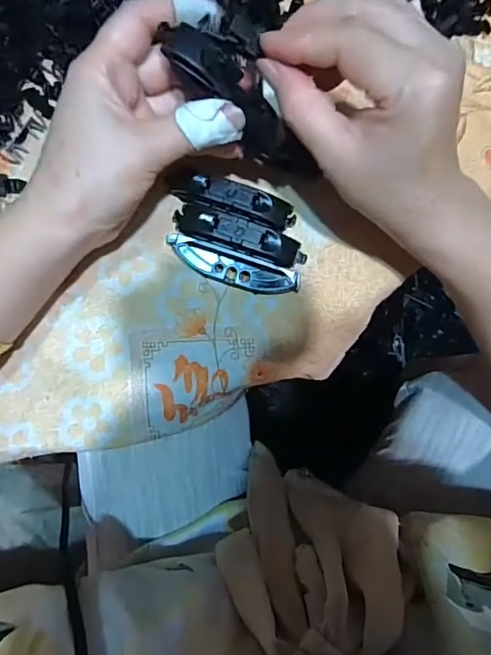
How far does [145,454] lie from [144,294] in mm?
120

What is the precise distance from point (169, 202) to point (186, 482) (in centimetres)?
20.3

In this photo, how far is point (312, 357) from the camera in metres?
0.319

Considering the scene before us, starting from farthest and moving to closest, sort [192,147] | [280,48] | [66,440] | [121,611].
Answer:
[66,440] > [121,611] > [192,147] > [280,48]

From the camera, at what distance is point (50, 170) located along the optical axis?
0.222 meters

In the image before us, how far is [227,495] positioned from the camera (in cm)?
40.1

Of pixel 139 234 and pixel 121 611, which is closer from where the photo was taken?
pixel 121 611

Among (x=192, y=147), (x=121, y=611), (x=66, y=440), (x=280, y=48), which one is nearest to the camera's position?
(x=280, y=48)

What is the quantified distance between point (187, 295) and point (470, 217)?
16.0 centimetres

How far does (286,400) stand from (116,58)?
762 mm

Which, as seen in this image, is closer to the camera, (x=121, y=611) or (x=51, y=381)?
(x=121, y=611)

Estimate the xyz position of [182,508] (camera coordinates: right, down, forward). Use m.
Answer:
(-0.048, 0.138, 0.375)

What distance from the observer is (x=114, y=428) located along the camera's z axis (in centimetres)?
29.7

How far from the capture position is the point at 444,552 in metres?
0.286

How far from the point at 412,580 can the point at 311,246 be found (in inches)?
8.16

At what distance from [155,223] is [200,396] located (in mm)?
111

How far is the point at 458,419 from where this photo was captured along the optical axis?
38.8 centimetres

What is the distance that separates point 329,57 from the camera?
200mm

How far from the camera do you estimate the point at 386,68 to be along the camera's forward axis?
0.627 ft

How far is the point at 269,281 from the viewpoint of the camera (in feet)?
0.952

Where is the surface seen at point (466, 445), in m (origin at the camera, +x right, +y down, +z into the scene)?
(0.170, 0.091, 0.380)

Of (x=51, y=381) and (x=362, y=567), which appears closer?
(x=362, y=567)

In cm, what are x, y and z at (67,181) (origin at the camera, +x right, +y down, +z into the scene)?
(-8.0, -6.6, 22.2)
